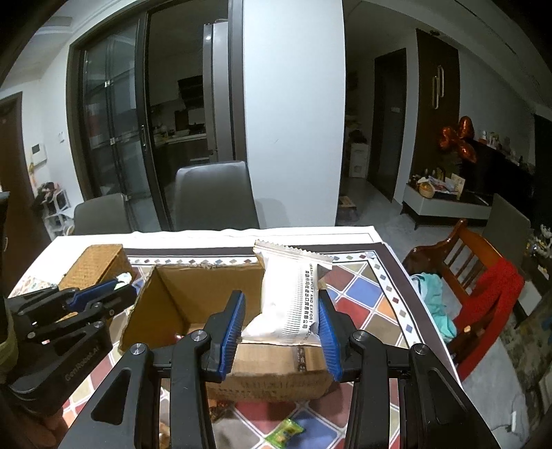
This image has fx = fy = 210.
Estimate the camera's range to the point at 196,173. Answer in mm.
945 mm
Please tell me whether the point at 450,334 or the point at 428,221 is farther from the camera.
the point at 428,221
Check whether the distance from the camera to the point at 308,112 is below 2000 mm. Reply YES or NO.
YES
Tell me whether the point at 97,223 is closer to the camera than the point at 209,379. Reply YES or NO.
NO
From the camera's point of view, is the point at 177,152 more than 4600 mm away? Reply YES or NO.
NO
